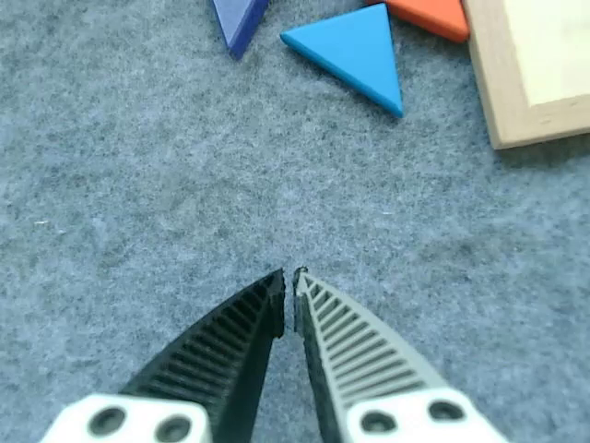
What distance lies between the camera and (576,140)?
0.12 metres

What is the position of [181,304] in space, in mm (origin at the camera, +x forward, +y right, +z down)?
(134, -37, 27)

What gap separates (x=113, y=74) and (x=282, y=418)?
4.94 inches

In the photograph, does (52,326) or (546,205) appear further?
(52,326)

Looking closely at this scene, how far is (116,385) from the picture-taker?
0.445ft

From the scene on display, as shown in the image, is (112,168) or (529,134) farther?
(112,168)

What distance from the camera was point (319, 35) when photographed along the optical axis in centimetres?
12.6

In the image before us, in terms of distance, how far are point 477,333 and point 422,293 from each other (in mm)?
18

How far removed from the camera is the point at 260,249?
0.13 metres

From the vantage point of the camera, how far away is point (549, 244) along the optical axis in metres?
0.12

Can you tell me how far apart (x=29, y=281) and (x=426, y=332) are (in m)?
0.13

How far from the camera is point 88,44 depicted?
0.474 ft

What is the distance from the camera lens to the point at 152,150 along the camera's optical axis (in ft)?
0.46

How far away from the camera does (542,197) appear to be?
4.71 inches

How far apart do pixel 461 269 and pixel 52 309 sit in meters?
0.13

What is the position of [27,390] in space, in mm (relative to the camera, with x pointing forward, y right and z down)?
(140, -91, 57)
